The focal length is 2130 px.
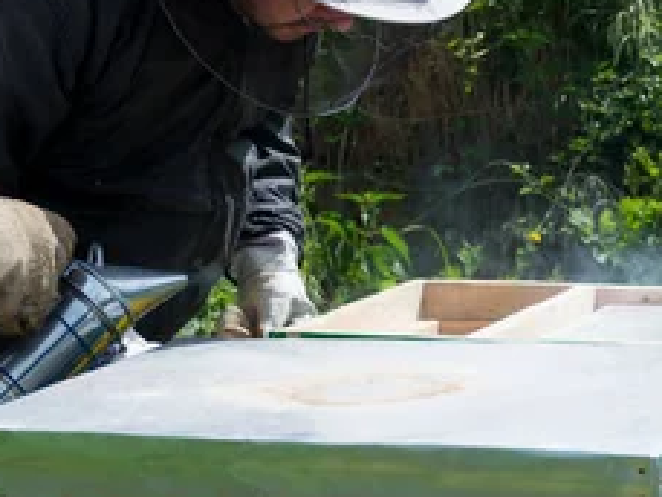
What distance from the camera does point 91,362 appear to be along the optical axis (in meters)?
2.34

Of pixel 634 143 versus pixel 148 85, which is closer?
pixel 148 85

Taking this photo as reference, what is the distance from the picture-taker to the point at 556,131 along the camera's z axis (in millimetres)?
5223

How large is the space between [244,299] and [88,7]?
0.64m

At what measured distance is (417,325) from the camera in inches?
114

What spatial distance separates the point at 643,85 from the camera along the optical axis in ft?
16.5

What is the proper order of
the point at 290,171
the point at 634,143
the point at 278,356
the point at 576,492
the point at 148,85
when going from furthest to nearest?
the point at 634,143
the point at 290,171
the point at 148,85
the point at 278,356
the point at 576,492

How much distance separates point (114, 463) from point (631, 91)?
340 centimetres

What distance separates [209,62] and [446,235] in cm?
250

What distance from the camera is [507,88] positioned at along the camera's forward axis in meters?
5.32

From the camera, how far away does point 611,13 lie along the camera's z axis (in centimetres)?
524

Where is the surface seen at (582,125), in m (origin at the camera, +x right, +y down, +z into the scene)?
(0.61, -0.30, 5.13)

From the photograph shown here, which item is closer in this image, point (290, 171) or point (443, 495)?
point (443, 495)

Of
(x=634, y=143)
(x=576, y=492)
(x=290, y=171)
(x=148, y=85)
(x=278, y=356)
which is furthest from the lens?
(x=634, y=143)

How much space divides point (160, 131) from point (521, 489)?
4.09 feet

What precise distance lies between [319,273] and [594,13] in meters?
0.97

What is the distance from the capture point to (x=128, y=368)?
7.07 feet

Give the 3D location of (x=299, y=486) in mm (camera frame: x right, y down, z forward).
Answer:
(-26, 192, 1721)

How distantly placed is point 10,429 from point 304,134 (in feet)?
12.1

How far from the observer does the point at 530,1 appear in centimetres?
542

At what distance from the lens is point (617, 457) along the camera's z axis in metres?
1.64

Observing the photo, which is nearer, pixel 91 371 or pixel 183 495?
pixel 183 495

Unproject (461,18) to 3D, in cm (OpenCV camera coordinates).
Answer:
(33, -58, 540)
